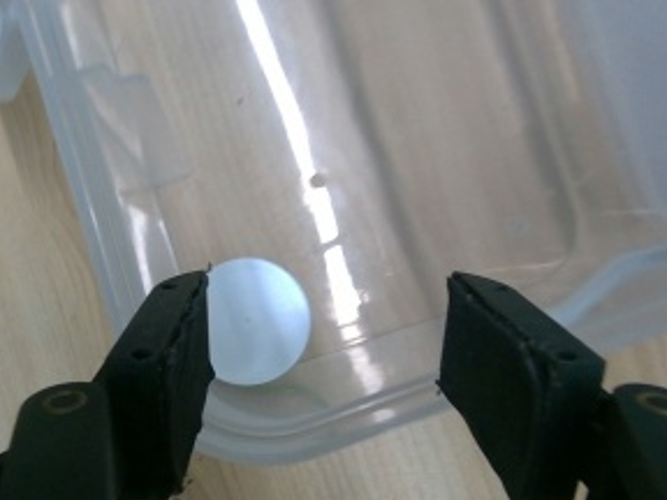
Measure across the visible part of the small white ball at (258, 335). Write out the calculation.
True size ≈ 5.0 cm
Edges: (258, 260), (258, 383)
Size in pixels = 383 - 260 = 123 px
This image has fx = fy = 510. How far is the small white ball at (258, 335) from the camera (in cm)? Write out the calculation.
Depth = focal length · true size / size in pixels = 510 · 5.0 / 123 = 20.7 cm
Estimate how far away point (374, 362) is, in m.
0.214
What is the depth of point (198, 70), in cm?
21.8
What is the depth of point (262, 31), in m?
0.221
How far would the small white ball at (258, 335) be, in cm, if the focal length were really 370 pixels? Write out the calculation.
Depth = focal length · true size / size in pixels = 370 · 5.0 / 123 = 15.0 cm
